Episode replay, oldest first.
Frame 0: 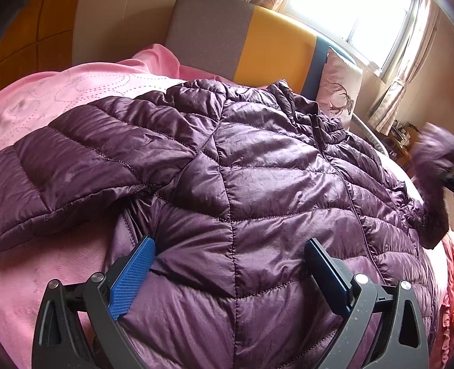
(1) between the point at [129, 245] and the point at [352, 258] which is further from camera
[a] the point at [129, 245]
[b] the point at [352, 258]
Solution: [b] the point at [352, 258]
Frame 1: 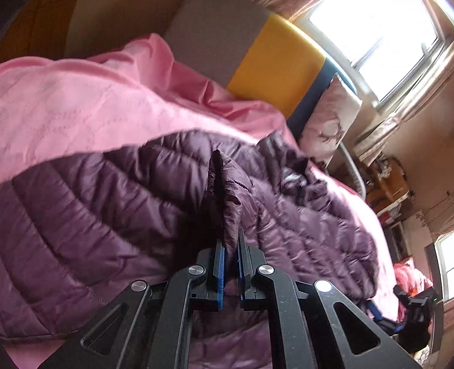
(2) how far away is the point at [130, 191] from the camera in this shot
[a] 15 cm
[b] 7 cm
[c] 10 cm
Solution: [a] 15 cm
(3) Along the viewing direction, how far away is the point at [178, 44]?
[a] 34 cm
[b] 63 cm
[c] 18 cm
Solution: [b] 63 cm
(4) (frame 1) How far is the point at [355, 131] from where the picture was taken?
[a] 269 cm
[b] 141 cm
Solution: [b] 141 cm
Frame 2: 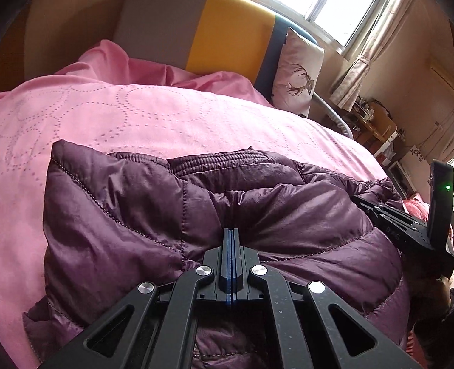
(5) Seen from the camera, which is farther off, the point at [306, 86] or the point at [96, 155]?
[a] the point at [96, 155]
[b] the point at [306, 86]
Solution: [b] the point at [306, 86]
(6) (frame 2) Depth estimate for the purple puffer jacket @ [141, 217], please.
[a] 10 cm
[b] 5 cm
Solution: [a] 10 cm
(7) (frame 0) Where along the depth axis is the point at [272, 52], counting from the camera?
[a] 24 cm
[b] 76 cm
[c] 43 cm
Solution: [b] 76 cm
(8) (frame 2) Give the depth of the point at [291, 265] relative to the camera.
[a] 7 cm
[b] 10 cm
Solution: [b] 10 cm
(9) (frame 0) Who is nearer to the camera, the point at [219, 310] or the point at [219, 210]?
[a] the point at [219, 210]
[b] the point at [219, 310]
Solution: [b] the point at [219, 310]
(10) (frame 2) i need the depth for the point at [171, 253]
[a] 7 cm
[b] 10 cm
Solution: [b] 10 cm
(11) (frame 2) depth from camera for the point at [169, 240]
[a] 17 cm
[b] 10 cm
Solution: [b] 10 cm
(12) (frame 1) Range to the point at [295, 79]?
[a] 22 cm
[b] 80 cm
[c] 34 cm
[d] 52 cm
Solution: [b] 80 cm
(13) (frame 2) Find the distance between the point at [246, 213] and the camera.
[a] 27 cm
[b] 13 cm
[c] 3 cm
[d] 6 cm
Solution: [b] 13 cm
